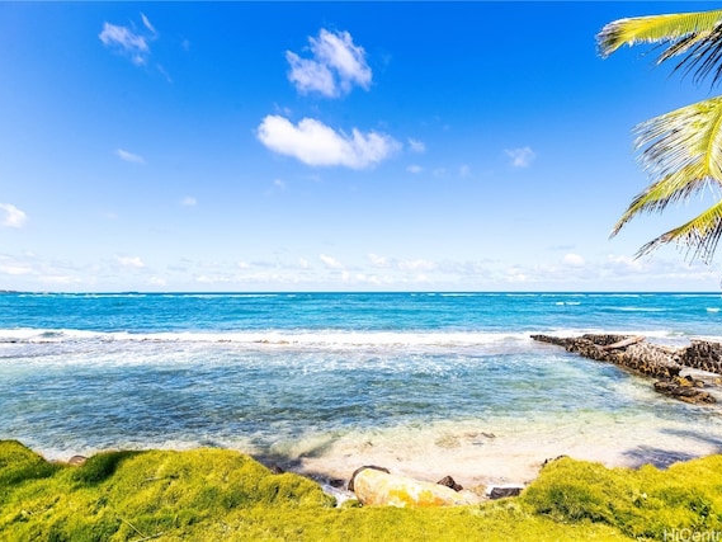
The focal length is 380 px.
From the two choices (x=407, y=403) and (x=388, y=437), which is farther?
(x=407, y=403)

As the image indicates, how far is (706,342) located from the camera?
17132 mm

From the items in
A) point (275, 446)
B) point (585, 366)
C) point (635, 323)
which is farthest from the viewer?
point (635, 323)

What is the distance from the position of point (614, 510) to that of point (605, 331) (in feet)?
115

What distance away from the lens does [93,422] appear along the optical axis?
977cm

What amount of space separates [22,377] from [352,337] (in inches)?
763

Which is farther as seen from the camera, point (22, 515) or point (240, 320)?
point (240, 320)

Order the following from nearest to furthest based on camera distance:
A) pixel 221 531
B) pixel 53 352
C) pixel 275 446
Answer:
1. pixel 221 531
2. pixel 275 446
3. pixel 53 352

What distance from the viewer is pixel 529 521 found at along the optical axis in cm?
332

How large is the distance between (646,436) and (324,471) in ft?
24.2

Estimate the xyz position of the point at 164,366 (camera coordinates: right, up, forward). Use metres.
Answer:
(-8.96, -4.34, 17.46)

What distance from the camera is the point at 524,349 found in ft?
75.1

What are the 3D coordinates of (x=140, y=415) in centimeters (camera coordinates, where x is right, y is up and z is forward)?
(-594, -390, 1033)

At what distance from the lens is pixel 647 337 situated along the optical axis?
2937cm

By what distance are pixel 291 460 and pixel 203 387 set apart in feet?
22.9

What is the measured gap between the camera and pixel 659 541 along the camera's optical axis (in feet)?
9.93

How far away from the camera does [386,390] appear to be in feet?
42.9

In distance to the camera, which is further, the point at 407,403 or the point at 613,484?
the point at 407,403

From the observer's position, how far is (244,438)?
8.79m

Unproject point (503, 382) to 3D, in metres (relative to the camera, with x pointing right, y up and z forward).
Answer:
(5.27, -4.15, 14.22)

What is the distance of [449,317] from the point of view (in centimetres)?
4617

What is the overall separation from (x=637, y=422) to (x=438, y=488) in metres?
7.72

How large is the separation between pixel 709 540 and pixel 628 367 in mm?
17767
